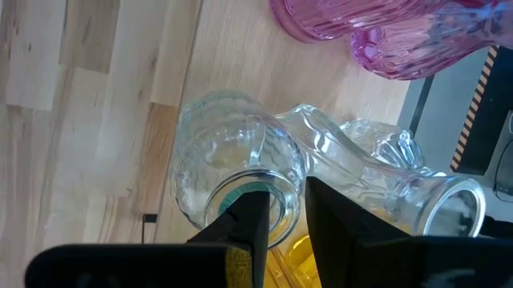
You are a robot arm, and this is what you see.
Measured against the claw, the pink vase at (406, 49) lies right.
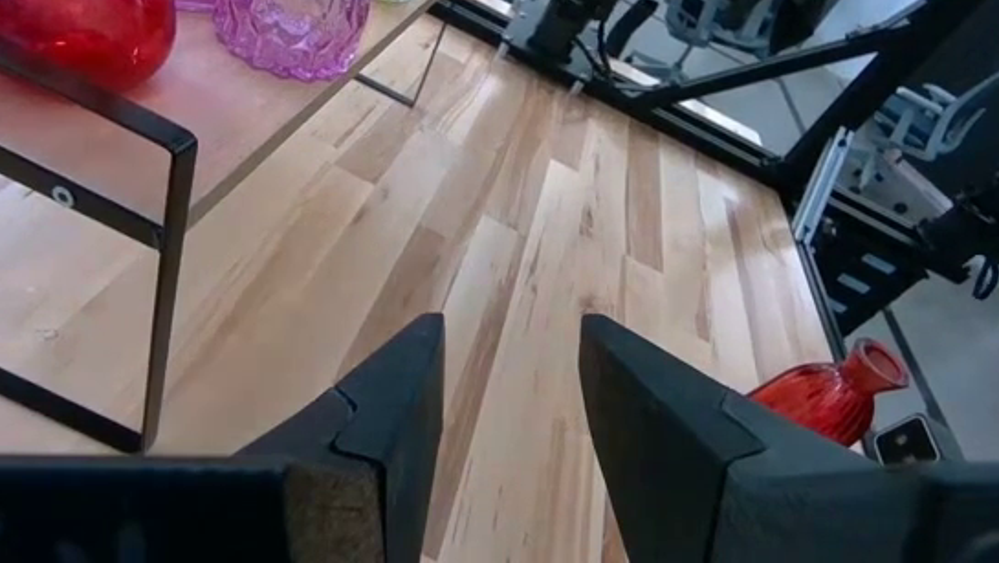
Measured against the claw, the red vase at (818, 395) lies right.
